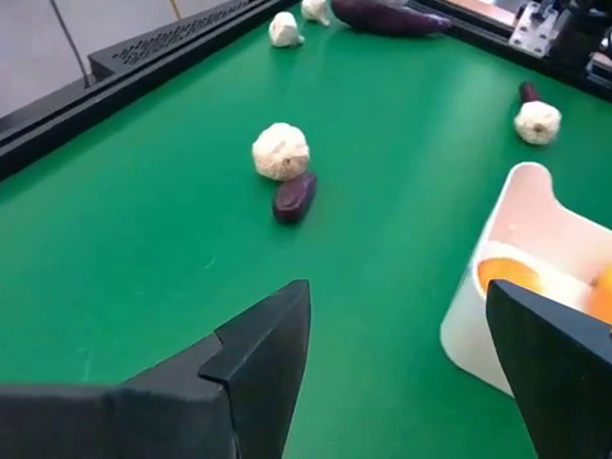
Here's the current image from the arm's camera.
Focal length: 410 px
If the whitish garlic-like bulb at 538,120 were slid straight toward the whitish garlic bulb at 279,151, would it move right or left across the image?
A) left
B) right
A
Suppose the photo fades out column by column, beginning on the left. Is the whitish garlic-like bulb at 538,120 gone before the middle of the picture?
A) no
B) yes
A
